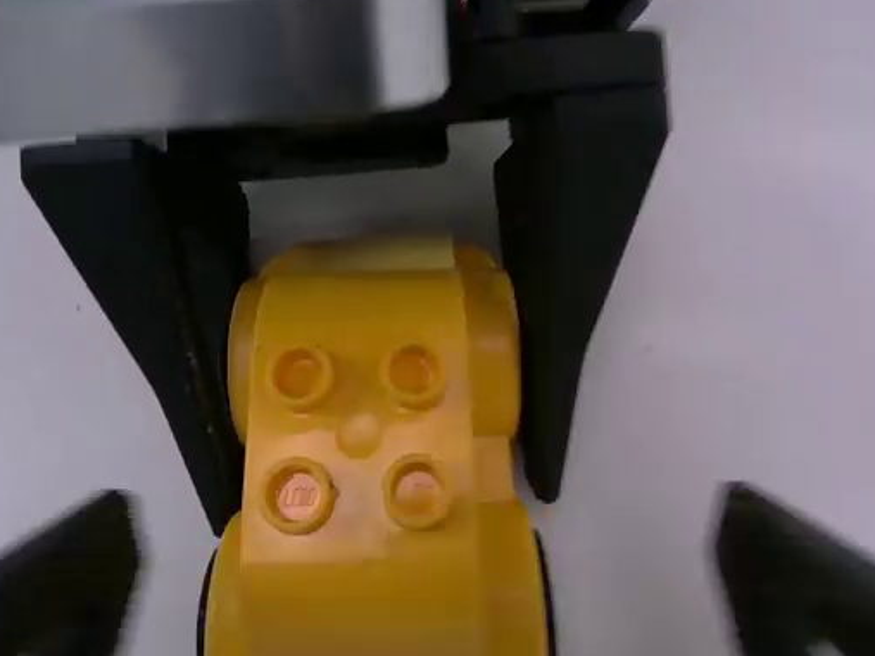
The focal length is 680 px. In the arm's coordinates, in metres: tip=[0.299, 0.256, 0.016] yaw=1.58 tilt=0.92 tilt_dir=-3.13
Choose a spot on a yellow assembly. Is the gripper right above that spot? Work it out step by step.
Yellow assembly: at (358, 435)
Going straight down, the gripper lands at: (424, 526)
Error right in the picture ≈ -0.010 m
Error up in the picture ≈ 0.012 m
Picture right, in the arm's axes = (cos(yaw), sin(yaw)) = (cos(1.58), sin(1.58)) = (-0.009, 1.000)
Picture up, in the arm's axes = (-sin(yaw), cos(yaw)) = (-1.000, -0.009)
Move = error right * picture right + error up * picture up = -0.010 * (-0.009, 1.000) + 0.012 * (-1.000, -0.009) = (-0.012, -0.010) m
New position = tip + move = (0.299, 0.256) + (-0.012, -0.010) = (0.287, 0.246) m
Length of the move = sqrt((-0.012)^2 + (-0.010)^2) = 0.016 m
Lined up (within 0.02 m)? 0.016 < 0.02, so yes
